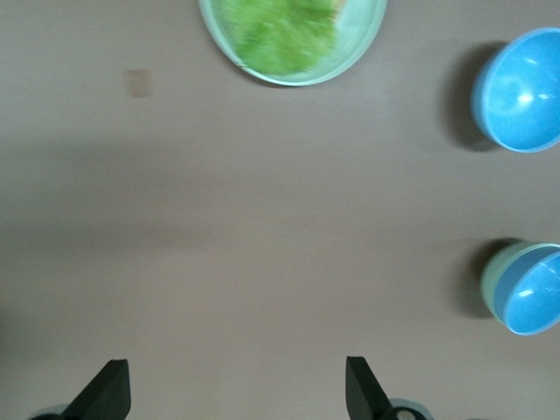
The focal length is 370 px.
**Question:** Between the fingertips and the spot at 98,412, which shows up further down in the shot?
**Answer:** In the shot, the spot at 98,412 appears further down.

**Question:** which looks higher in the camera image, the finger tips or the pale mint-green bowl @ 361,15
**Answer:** The pale mint-green bowl @ 361,15 is higher in the camera image.

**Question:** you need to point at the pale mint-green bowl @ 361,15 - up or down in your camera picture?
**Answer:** Camera frame says up.

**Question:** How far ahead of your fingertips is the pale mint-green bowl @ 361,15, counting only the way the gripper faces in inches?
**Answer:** 11 inches.

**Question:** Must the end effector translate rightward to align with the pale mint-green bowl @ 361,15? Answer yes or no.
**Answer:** yes

